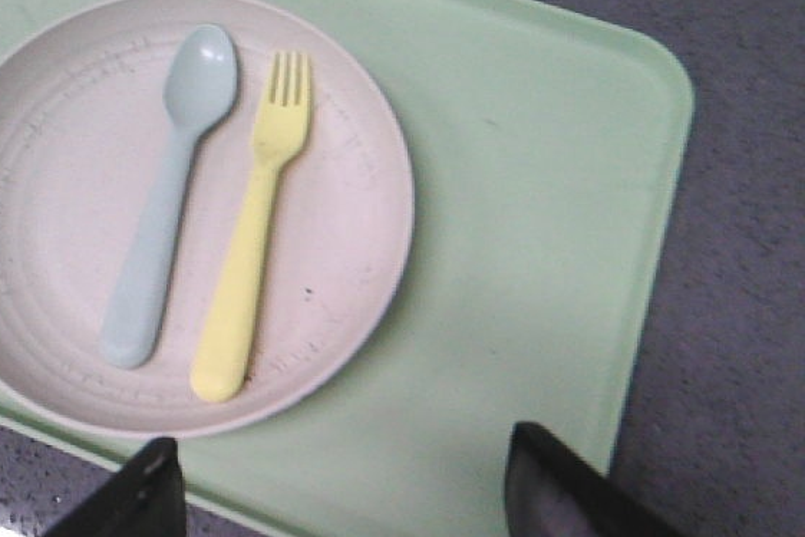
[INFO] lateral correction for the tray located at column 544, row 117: Right.
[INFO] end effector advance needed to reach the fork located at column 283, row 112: 23.4 centimetres.
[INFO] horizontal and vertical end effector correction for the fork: Left by 3.1 centimetres, then up by 3.3 centimetres.
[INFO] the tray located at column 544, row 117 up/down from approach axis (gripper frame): Up by 3.0 centimetres.
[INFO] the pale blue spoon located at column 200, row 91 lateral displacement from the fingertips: Left by 6.9 centimetres.
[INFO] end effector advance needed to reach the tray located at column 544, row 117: 24.3 centimetres.
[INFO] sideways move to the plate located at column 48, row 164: Left by 13.5 centimetres.
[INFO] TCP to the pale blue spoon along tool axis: 23.5 centimetres.
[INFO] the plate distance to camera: 31.7 centimetres.
